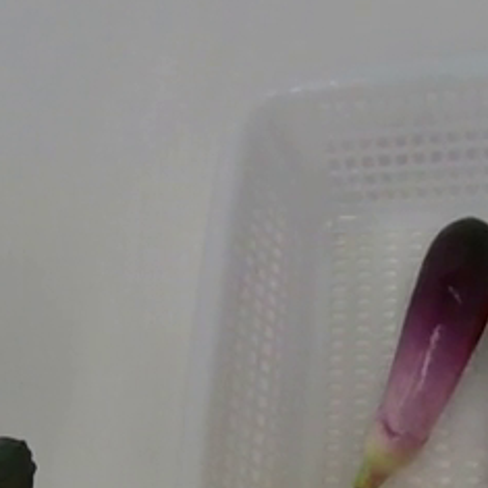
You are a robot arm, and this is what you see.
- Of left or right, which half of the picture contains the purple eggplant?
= right
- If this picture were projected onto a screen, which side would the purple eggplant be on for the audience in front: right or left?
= right
